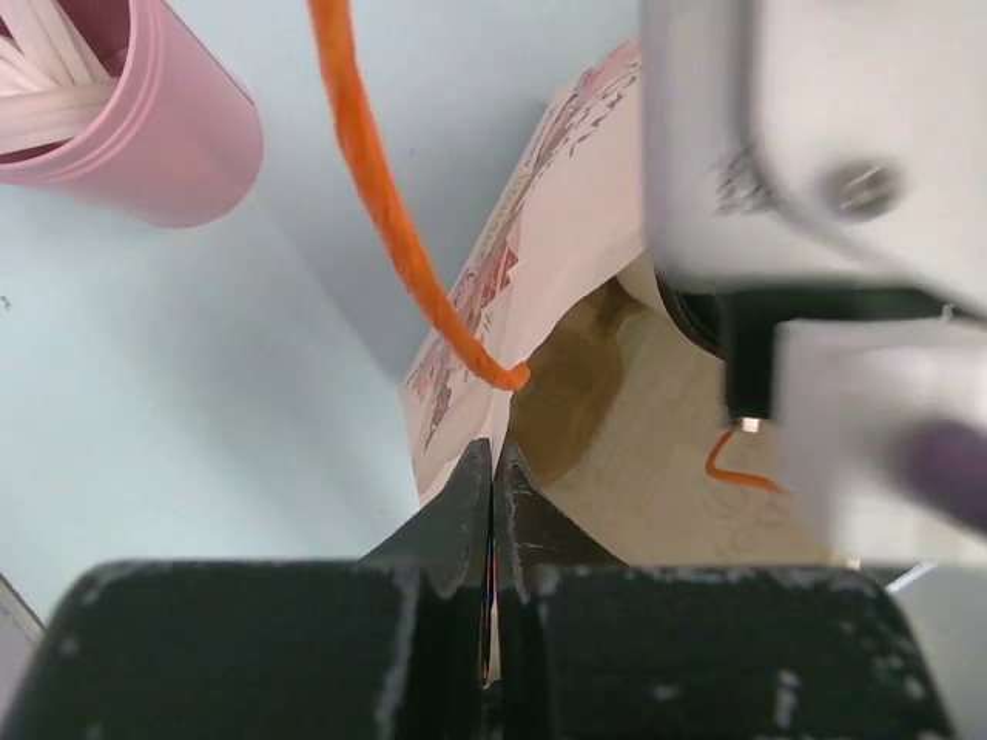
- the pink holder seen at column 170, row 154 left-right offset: 15 cm left
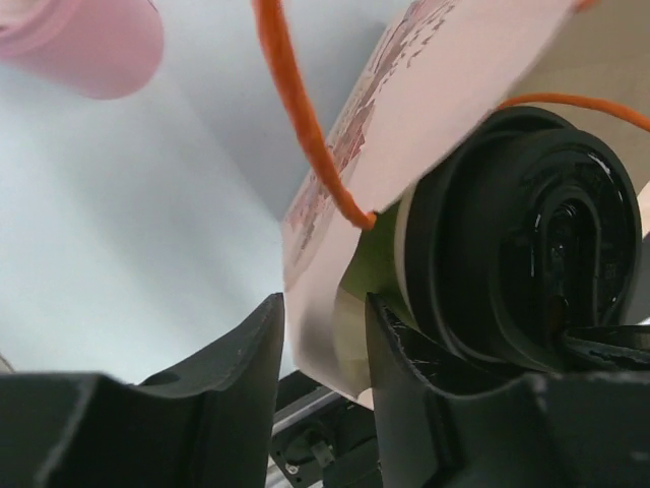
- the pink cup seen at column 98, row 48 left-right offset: 14 cm left
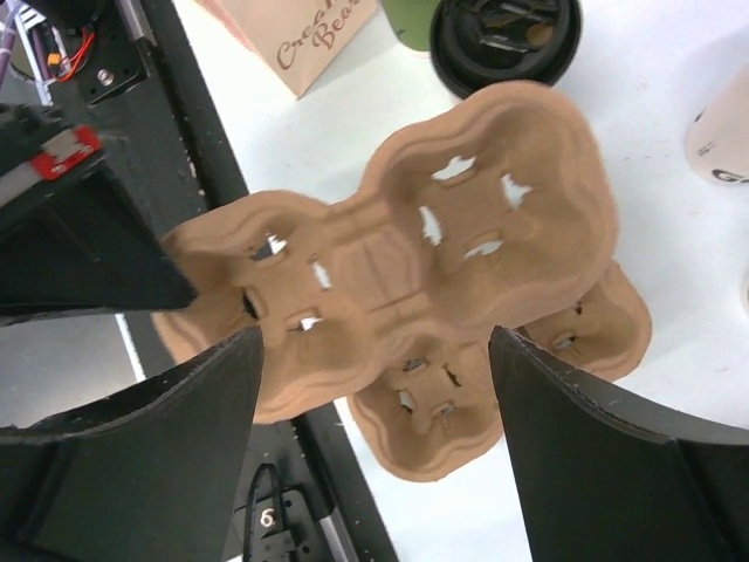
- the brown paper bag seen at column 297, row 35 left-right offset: 6 cm left
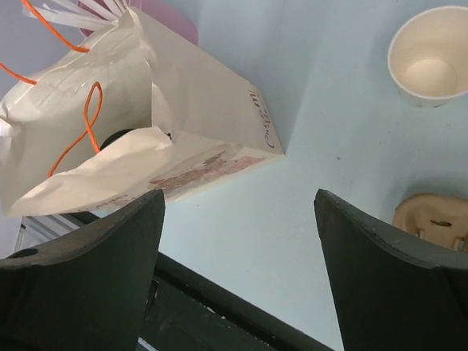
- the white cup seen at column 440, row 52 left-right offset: 23 cm right
